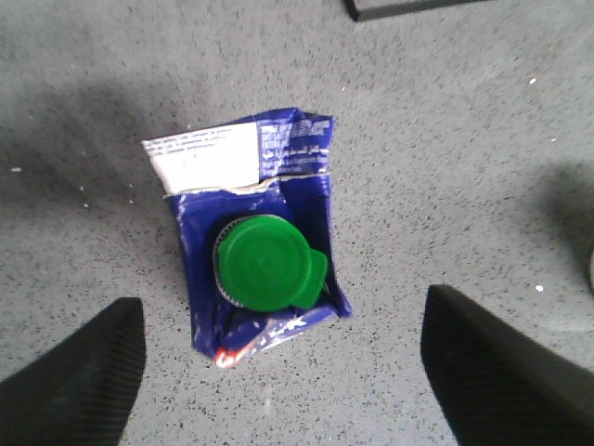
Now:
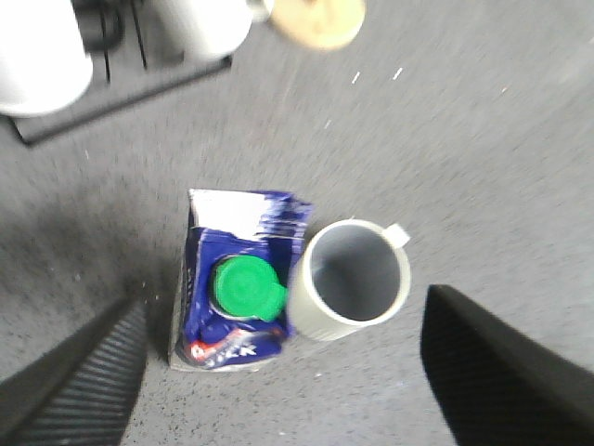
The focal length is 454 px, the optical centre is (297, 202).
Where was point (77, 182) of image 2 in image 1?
[392, 66]
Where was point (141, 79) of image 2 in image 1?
out of view
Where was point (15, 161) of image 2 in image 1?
[340, 28]
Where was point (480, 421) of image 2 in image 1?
on the gripper
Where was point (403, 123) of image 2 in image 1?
out of view
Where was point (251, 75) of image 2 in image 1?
out of view
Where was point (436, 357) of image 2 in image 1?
on the gripper
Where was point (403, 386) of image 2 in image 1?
out of view
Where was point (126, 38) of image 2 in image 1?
out of view
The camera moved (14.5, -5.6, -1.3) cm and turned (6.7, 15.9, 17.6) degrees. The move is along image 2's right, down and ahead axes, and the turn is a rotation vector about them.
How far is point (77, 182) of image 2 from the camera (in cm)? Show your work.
Match in image 1: (392, 66)
Lens distortion: small
With the camera's turn undone = (392, 66) rotated by (-6.7, -15.9, -17.6) degrees = (230, 120)
Disparity in x = 230 - 77 = 153 px
Pixels from centre = 230 - 297 = -67 px
Depth = (focal length * move right - pixels from centre * move ahead) / disparity = (454 * 14.5 - (-67) * (-1.3)) / 153 = (6583 - 87.1) / 153 = 6495.9 / 153 = 42.5 cm
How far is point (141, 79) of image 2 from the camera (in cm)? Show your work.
Match in image 1: out of view, so can't triangulate
Depth by eye ~ 48.7 cm
